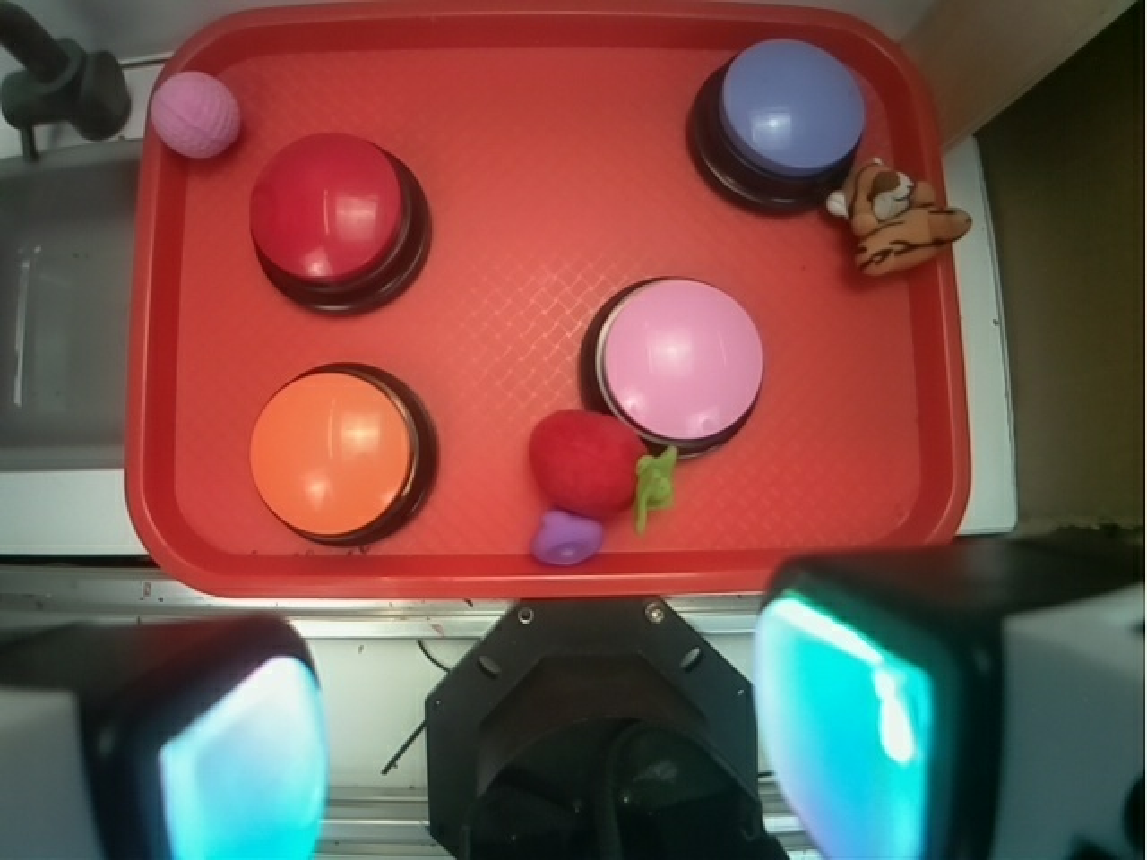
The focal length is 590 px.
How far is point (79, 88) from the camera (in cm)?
26.9
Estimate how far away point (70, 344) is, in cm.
35.3
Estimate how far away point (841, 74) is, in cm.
27.9
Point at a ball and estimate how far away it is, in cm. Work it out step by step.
Location: (194, 115)
Edges: (163, 82), (229, 148)
Apparent size = √((229 - 163)² + (148 - 82)²) = 93 px
True size ≈ 4.2 cm
Distance = focal length · true size / apparent size = 590 · 4.2 / 93 = 26.6 cm
